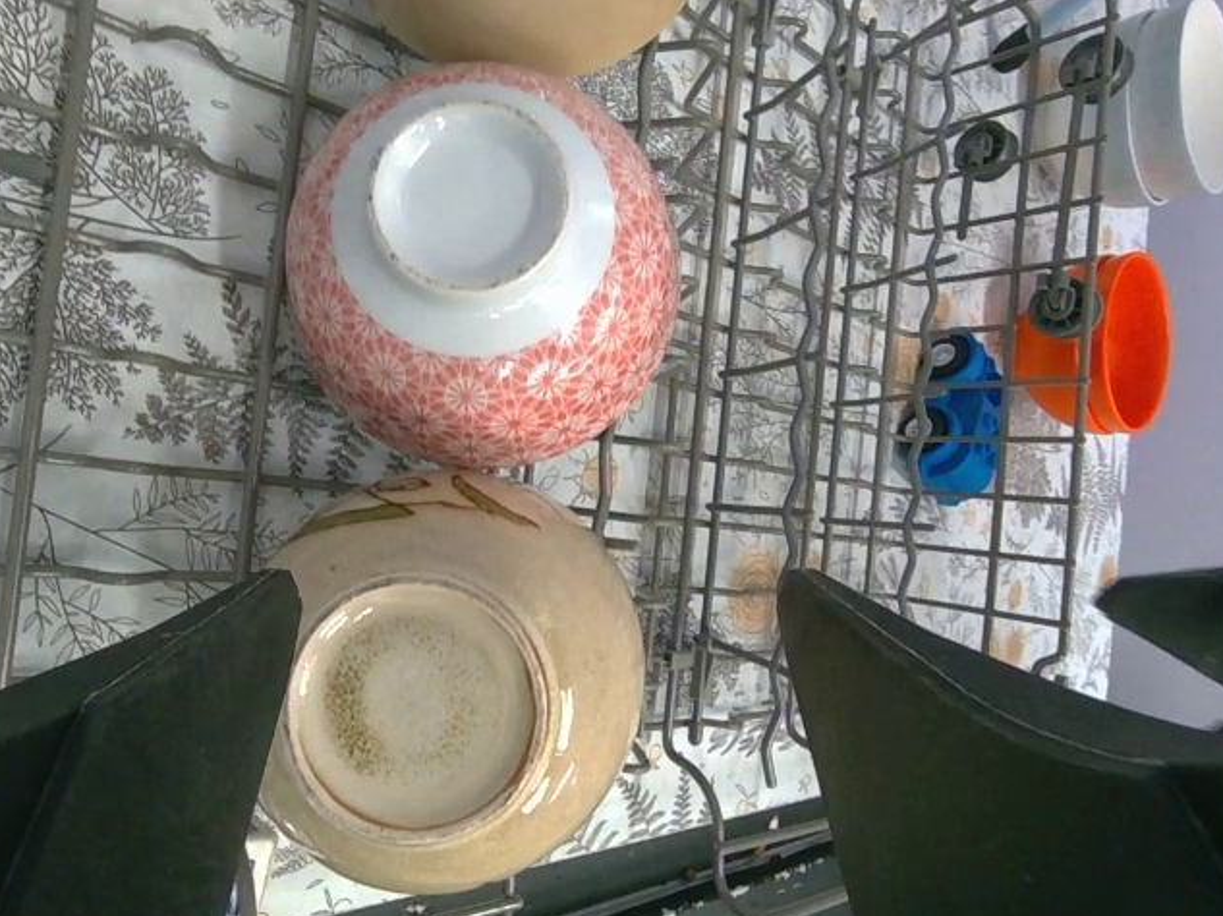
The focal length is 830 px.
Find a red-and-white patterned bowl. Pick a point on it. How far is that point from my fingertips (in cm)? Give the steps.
Where the fingertips would meet: at (542, 575), depth: about 14.9 cm
Red-and-white patterned bowl: at (480, 254), depth: about 19.3 cm
Forward = object depth - fingertip depth = 19.3 - 14.9 = 4.4 cm
Right of the fingertips: about -1.5 cm
Down from the fingertips: about -6.9 cm
Straight-line distance = sqrt(forward^2 + right^2 + down^2) = sqrt(4.4^2 + (-1.5)^2 + (-6.9)^2) = 8.3 cm
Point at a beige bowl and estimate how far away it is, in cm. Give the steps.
Location: (565, 37)
Edges: (397, 37), (652, 37)
Apparent size = 652 - 397 = 255 px
Actual size: about 7.6 cm
Distance = focal length * actual size / apparent size = 830 * 7.6 / 255 = 24.7 cm
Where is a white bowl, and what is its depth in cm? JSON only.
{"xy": [1185, 80], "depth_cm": 48.0}
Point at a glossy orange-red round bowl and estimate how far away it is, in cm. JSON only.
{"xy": [1133, 327], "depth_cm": 54.0}
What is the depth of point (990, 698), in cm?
8.5
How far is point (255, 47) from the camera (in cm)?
24.2
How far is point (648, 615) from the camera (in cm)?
35.2
